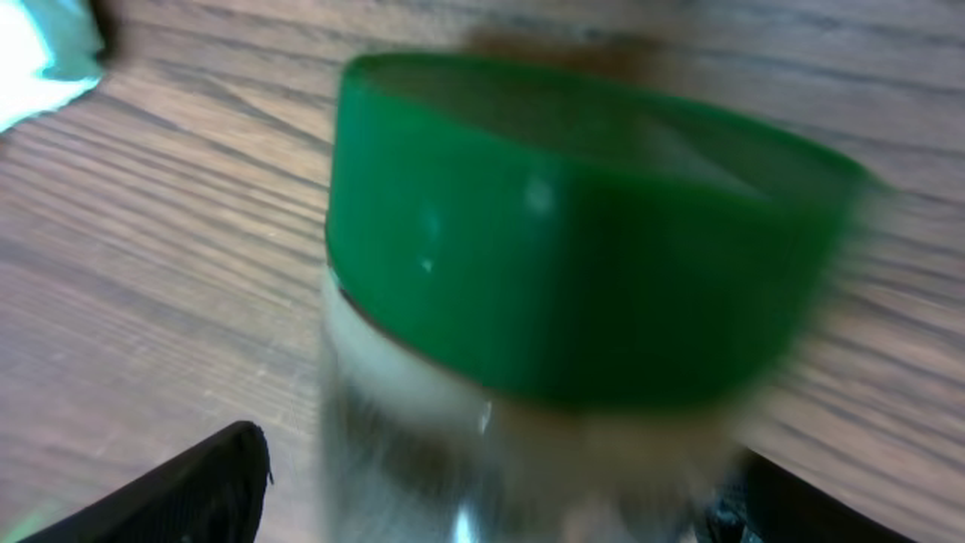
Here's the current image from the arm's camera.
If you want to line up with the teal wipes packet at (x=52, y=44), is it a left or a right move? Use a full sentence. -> With respect to the fingers, the teal wipes packet at (x=52, y=44) is located on the left.
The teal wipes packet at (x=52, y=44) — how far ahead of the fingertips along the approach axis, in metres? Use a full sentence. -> Depth-wise, along the approach, the teal wipes packet at (x=52, y=44) lies in front of the fingers by 0.036 m.
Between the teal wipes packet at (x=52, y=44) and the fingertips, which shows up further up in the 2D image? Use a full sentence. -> The teal wipes packet at (x=52, y=44) is further up in the 2D image.
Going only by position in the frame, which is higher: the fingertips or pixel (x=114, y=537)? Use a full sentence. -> The fingertips are higher in the frame.
